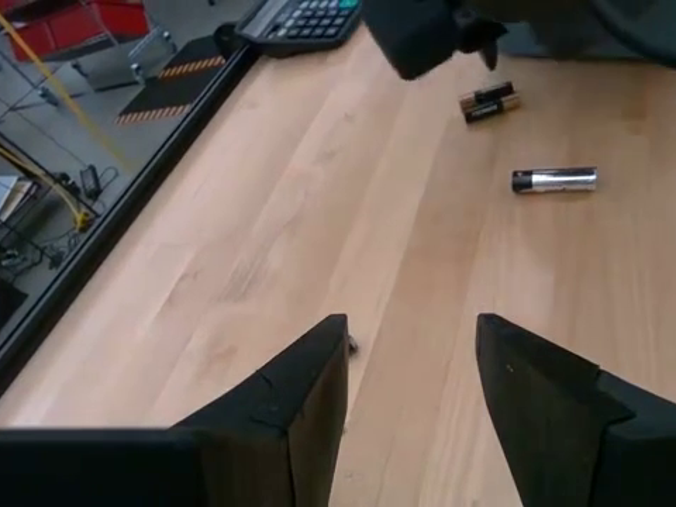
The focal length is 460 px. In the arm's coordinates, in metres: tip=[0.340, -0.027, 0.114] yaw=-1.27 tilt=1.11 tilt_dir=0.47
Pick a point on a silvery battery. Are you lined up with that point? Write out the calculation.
Silvery battery: at (552, 179)
Going straight down, the gripper lands at: (493, 484)
Offset right in the picture ≈ 0.066 m
Offset up in the picture ≈ 0.163 m
Picture right, in the arm's axes = (cos(yaw), sin(yaw)) = (cos(-1.27), sin(-1.27)) = (0.296, -0.955)
Picture up, in the arm's axes = (-sin(yaw), cos(yaw)) = (0.955, 0.296)
Move = offset right × picture right + offset up × picture up = 0.066 × (0.296, -0.955) + 0.163 × (0.955, 0.296) = (0.175, -0.015) m
Target = tip + move = (0.340, -0.027) + (0.175, -0.015) = (0.515, -0.042) m
Distance to move = √(0.175² + (-0.015)²) = 0.176 m
Lined up (within 0.02 m)? 0.176 ≥ 0.02, so no
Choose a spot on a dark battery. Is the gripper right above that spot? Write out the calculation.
Dark battery: at (492, 107)
Going straight down, the gripper lands at: (493, 484)
Offset right in the picture ≈ 0.045 m
Offset up in the picture ≈ 0.260 m
Picture right, in the arm's axes = (cos(yaw), sin(yaw)) = (cos(-1.27), sin(-1.27)) = (0.296, -0.955)
Picture up, in the arm's axes = (-sin(yaw), cos(yaw)) = (0.955, 0.296)
Move = offset right × picture right + offset up × picture up = 0.045 × (0.296, -0.955) + 0.260 × (0.955, 0.296) = (0.262, 0.034) m
Target = tip + move = (0.340, -0.027) + (0.262, 0.034) = (0.602, 0.007) m
Distance to move = √(0.262² + 0.034²) = 0.264 m
Lined up (within 0.02 m)? 0.264 ≥ 0.02, so no
